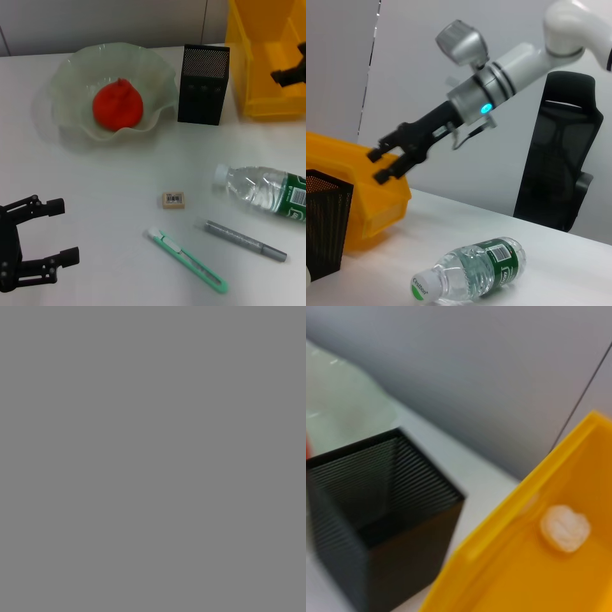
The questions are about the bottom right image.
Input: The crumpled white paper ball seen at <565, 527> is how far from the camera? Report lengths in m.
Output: 0.344
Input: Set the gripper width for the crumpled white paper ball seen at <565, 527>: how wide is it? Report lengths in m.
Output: 0.042
